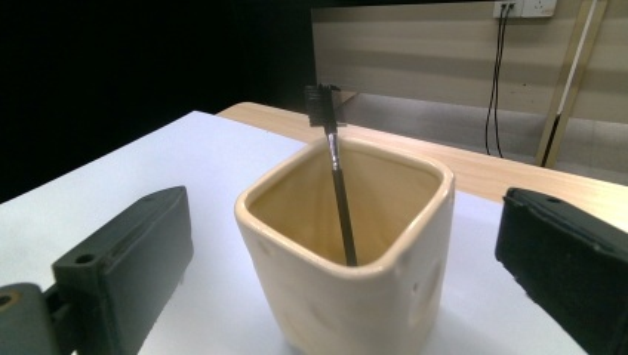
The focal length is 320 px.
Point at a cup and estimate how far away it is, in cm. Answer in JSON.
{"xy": [356, 295], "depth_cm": 11.2}
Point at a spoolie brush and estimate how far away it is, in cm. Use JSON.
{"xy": [336, 170], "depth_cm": 17.9}
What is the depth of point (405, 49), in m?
1.347
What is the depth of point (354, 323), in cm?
12.2
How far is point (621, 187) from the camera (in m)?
0.295
